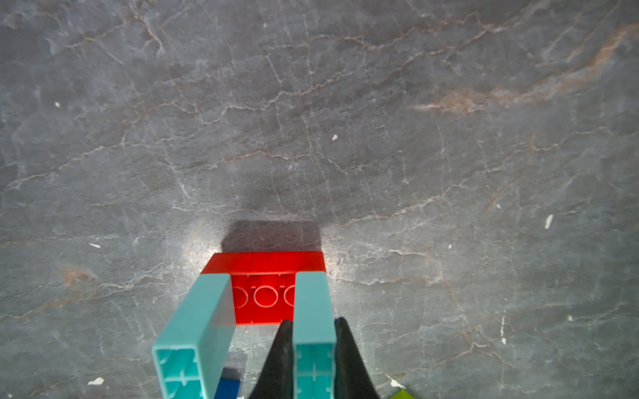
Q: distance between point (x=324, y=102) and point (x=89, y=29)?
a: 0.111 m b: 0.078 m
a
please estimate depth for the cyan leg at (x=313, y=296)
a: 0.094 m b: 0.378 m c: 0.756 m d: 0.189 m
a
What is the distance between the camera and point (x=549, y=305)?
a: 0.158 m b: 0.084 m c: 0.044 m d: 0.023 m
a
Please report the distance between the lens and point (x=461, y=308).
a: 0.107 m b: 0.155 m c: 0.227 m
b
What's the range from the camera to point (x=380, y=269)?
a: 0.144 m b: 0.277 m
a
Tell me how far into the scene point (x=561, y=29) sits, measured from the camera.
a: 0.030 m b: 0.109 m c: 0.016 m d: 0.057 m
b
